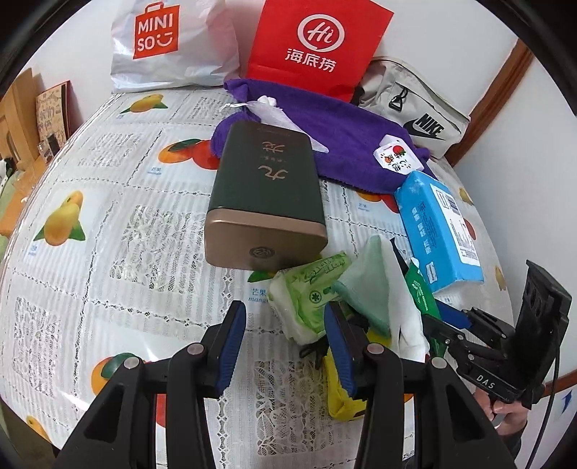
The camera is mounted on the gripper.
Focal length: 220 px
I'd like to know which is nearer the camera: the purple towel @ (343, 134) or the fruit-print tablecloth @ (108, 235).
1: the fruit-print tablecloth 2: the purple towel
Answer: 1
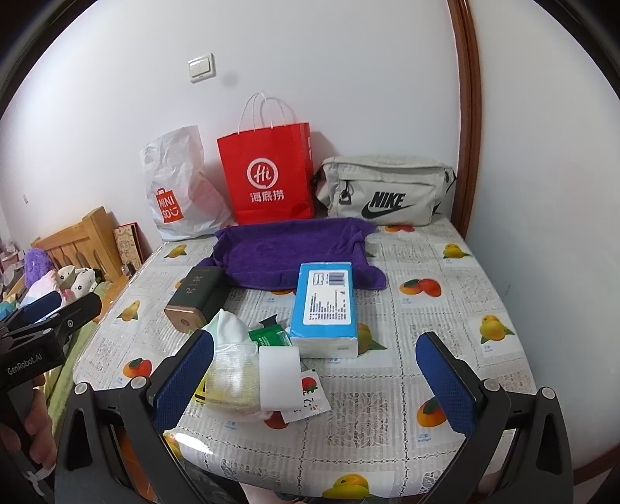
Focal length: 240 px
I'd like to know which is nearer the camera: point (295, 90) or point (465, 239).
1: point (295, 90) 2: point (465, 239)
Answer: 1
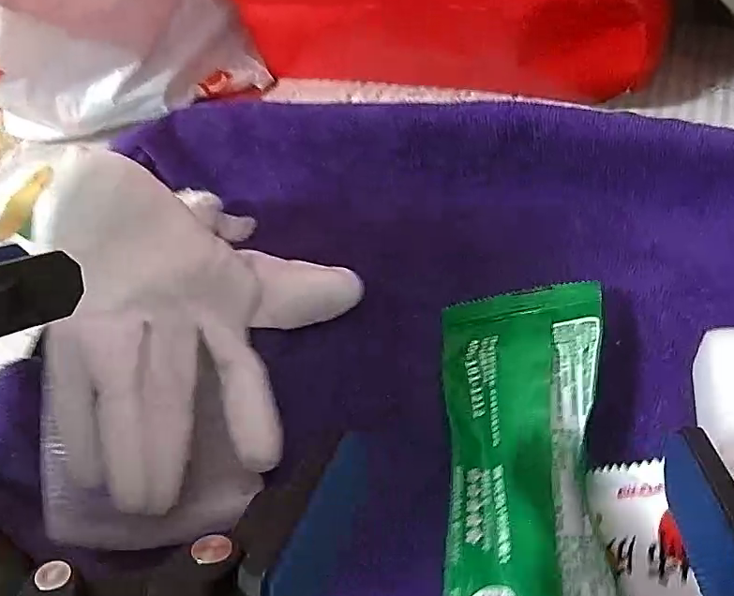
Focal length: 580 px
I'd like to know which is nearer the camera: the purple towel @ (596, 214) or the green sachet @ (531, 495).
1: the purple towel 2: the green sachet
Answer: 2
